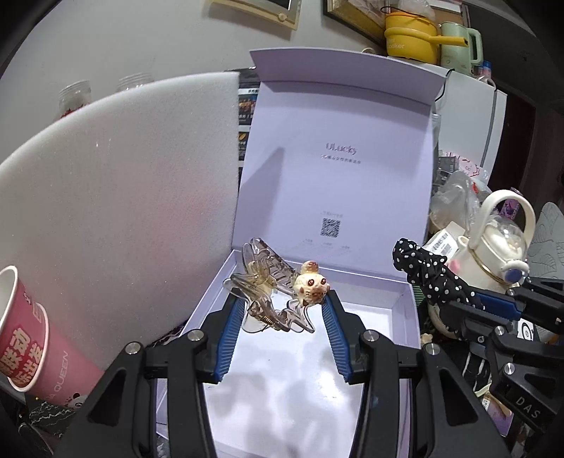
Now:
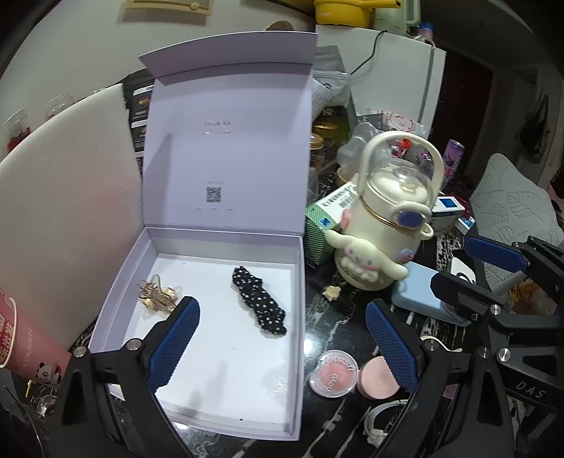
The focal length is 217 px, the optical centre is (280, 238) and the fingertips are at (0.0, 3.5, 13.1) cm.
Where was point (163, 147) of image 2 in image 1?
[271, 162]
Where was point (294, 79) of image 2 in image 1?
[415, 118]
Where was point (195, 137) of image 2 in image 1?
[311, 158]
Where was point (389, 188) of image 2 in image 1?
[500, 245]
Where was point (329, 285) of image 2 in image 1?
[423, 333]
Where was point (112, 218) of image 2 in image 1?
[200, 234]
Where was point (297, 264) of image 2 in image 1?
[397, 310]
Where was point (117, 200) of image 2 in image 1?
[210, 213]
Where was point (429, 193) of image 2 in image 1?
[523, 250]
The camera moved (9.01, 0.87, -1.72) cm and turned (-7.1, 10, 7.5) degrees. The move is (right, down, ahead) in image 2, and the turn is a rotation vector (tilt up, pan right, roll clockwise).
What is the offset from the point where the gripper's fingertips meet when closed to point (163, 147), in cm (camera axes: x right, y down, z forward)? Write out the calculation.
In image 1: (271, 162)
Lens distortion: too large to triangulate
Depth by eye ≈ 23.8 cm
Right of the camera ≈ -15.5 cm
Down from the camera ≈ -12.0 cm
From the fingertips = (right, down, depth) - fingertips = (-15.5, -12.0, 23.8) - (0.0, 3.5, 13.1) = (-15.5, -15.5, 10.7) cm
Would the fingertips close on that exact spot? no
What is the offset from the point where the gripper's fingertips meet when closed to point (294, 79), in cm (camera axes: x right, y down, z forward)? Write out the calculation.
In image 1: (415, 118)
Lens distortion: too large to triangulate
Depth by eye ≈ 21.2 cm
Right of the camera ≈ 1.6 cm
Down from the camera ≈ -19.4 cm
From the fingertips = (right, down, depth) - fingertips = (1.6, -19.4, 21.2) - (0.0, 3.5, 13.1) = (1.6, -22.9, 8.1) cm
Would the fingertips close on that exact spot? no
